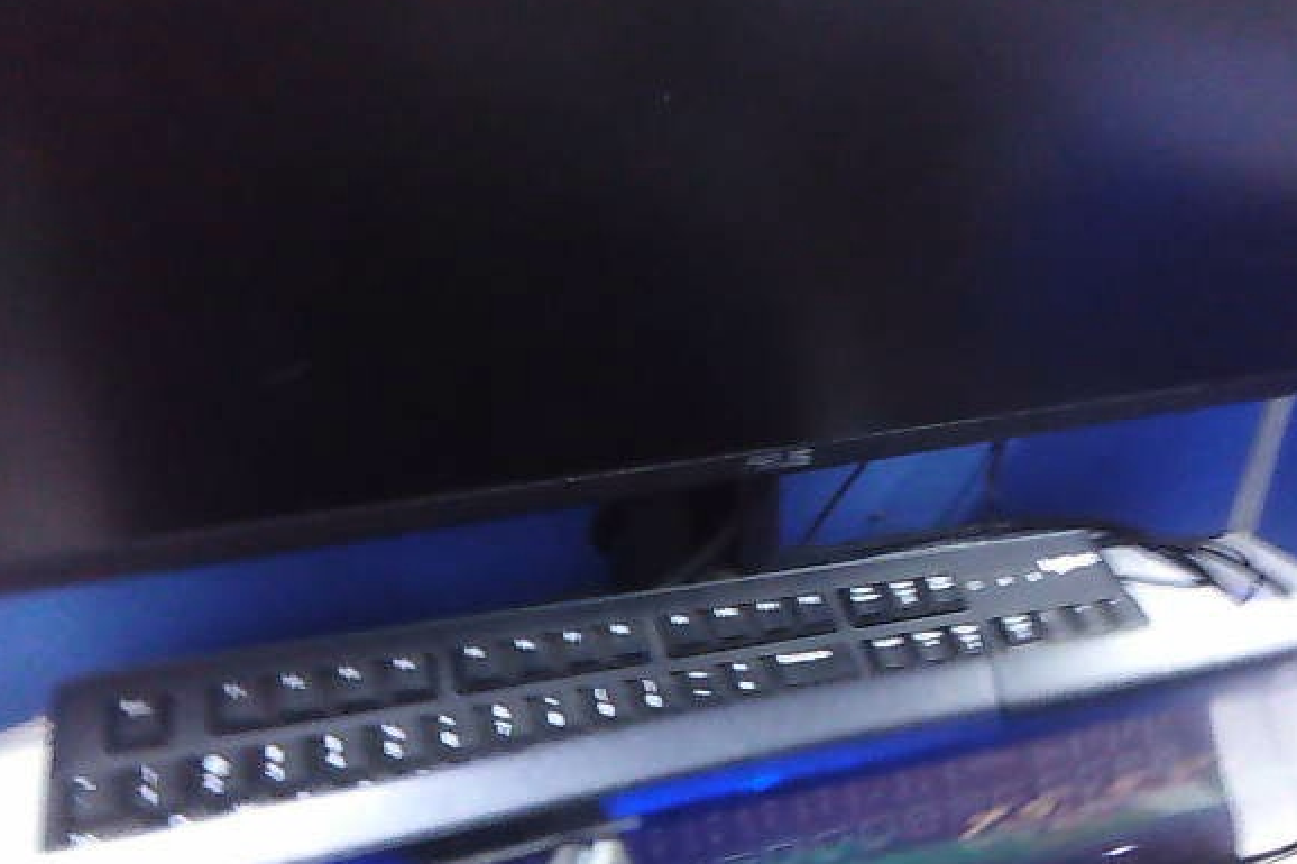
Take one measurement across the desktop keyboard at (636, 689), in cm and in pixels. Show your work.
True span: about 43.5 cm
Edge pixels: (51, 777), (1141, 614)
Apparent span = sqrt((1141 - 51)^2 + (777 - 614)^2) = 1102 px
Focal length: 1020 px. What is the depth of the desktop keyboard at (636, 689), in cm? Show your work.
Depth = focal length * true span / apparent span = 1020 * 43.5 / 1102 = 40.3 cm
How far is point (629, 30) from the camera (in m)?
0.29
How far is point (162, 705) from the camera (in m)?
0.36
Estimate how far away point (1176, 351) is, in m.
0.45
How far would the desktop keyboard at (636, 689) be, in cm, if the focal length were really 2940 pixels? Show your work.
Depth = focal length * true span / apparent span = 2940 * 43.5 / 1102 = 116.1 cm
